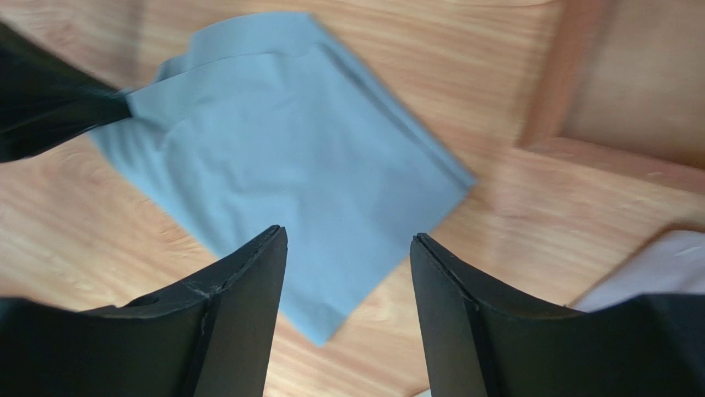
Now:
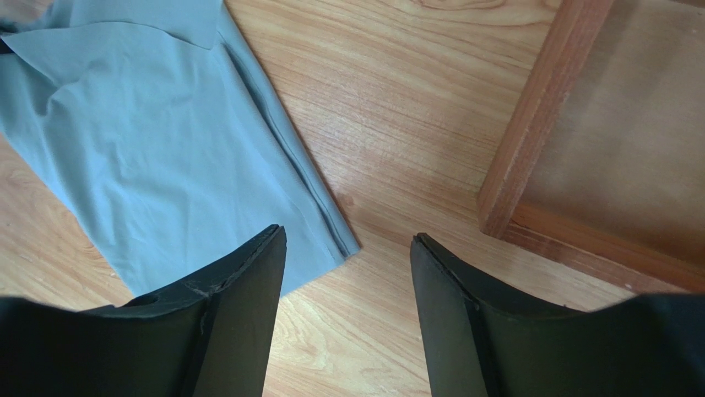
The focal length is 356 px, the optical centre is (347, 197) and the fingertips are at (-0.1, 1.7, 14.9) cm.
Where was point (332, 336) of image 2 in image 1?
[396, 285]
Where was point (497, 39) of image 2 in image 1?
[523, 16]
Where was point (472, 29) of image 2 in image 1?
[502, 10]
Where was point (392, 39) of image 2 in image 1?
[437, 24]
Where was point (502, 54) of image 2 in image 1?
[528, 27]
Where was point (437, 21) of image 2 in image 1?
[473, 7]
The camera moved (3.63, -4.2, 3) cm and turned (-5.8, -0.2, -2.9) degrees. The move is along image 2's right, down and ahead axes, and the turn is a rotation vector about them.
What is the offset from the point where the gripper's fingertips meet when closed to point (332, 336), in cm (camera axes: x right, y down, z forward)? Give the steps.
In image 1: (396, 285)
Lens distortion: small
Corrected for the turn = (396, 285) rotated by (5.8, 0.2, 2.9) degrees = (393, 250)
Parallax in y = 250 - 336 = -86 px
Pixels from centre = 250 - 197 = 53 px
Depth = (focal length × move down - pixels from centre × move ahead) / parallax = (356 × (-4.2) - 53 × 3) / (-86) = (-1495.2 - 159) / (-86) = -1654.2 / (-86) = 19.2 cm
Right of the camera = (x - centre x) × depth / focal length = (332 - 347) × 19.2 / 356 = -0.8 cm
Down from the camera = (y - centre y) × depth / focal length = (336 - 197) × 19.2 / 356 = 7.5 cm
Offset = (right, down, depth) - fingertips = (-0.8, 7.5, 19.2) - (-0.1, 1.7, 14.9) = (-0.7, 5.8, 4.3) cm
Would closing now pinch that exact spot? no
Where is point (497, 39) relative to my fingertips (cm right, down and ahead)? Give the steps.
In image 1: (523, 16)
Lens distortion: small
Corrected for the turn = (523, 16) rotated by (5.8, 0.2, 2.9) degrees = (545, -22)
Parallax in y = -22 - 39 = -61 px
Pixels from centre = -22 - 197 = -219 px
Depth = (focal length × move down - pixels from centre × move ahead) / parallax = (356 × (-4.2) - (-219) × 3) / (-61) = (-1495.2 - (-657)) / (-61) = -838.2 / (-61) = 13.7 cm
Right of the camera = (x - centre x) × depth / focal length = (497 - 347) × 13.7 / 356 = 5.8 cm
Down from the camera = (y - centre y) × depth / focal length = (39 - 197) × 13.7 / 356 = -6.1 cm
Offset = (right, down, depth) - fingertips = (5.8, -6.1, 13.7) - (-0.1, 1.7, 14.9) = (5.9, -7.8, -1.2) cm
Would closing now pinch that exact spot? no
